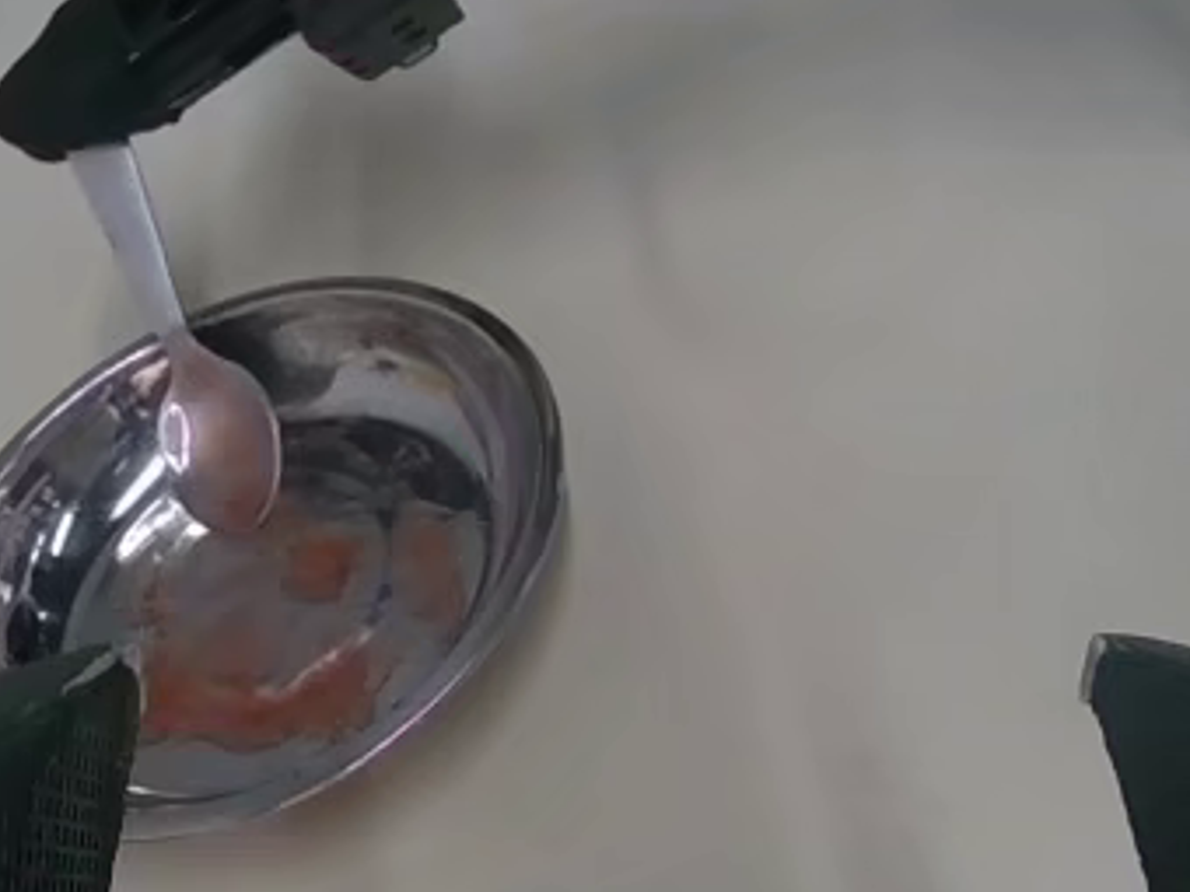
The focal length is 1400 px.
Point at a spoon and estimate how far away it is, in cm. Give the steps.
Pixel: (187, 344)
Edges: (104, 150), (255, 526)
Size in the image = sqrt((255 - 104)^2 + (526 - 150)^2) = 405 px
Actual size: about 9.2 cm
Distance = focal length * actual size / size in the image = 1400 * 9.2 / 405 = 31.8 cm
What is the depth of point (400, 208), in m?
0.37
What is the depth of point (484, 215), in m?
0.35
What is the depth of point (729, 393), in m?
0.29
